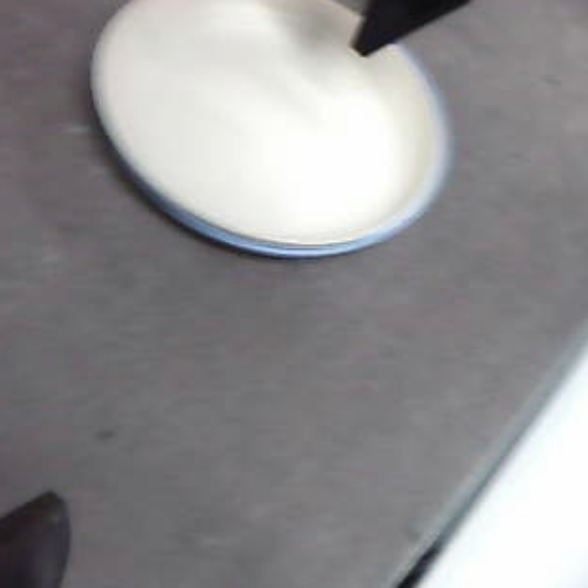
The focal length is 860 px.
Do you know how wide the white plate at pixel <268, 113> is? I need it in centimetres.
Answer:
21.7 cm
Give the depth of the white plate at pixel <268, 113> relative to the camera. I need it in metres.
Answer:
0.538 m
